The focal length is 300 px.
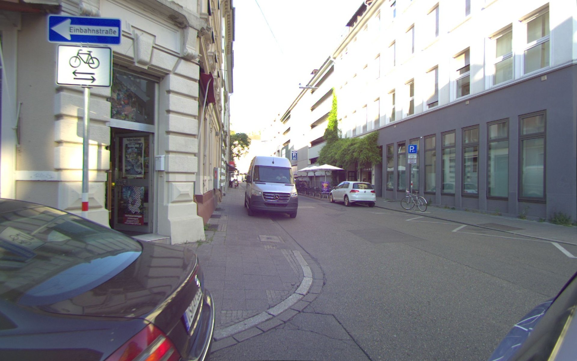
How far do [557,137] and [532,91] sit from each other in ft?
6.40

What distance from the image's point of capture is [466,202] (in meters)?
14.3

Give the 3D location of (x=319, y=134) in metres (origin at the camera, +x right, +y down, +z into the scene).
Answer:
(4.49, -5.27, 38.65)

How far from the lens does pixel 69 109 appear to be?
4749 mm

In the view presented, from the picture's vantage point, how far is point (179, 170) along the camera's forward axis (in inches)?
252

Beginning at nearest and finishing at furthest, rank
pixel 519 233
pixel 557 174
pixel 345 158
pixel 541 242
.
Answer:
pixel 541 242, pixel 519 233, pixel 557 174, pixel 345 158

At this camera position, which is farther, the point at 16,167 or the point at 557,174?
the point at 557,174

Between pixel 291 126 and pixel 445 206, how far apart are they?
4365 cm

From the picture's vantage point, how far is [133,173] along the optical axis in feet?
21.8

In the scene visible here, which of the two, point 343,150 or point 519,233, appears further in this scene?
point 343,150

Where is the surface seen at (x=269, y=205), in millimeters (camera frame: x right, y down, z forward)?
(-574, 1037, 11483)

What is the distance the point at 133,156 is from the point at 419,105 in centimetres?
1641

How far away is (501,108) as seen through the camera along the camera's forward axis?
40.5 feet

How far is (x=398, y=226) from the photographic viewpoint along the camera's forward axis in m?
9.34

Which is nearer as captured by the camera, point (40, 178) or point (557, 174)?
point (40, 178)

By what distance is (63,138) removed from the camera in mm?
4656

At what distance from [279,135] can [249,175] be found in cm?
5726

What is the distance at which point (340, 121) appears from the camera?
3157cm

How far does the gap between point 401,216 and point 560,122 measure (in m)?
6.01

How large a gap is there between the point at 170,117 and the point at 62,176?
2211 mm

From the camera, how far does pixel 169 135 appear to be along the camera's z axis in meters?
6.21

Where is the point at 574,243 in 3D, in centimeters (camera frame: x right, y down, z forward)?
(710, 156, 731)

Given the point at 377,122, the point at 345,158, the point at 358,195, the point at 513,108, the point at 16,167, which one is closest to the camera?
the point at 16,167
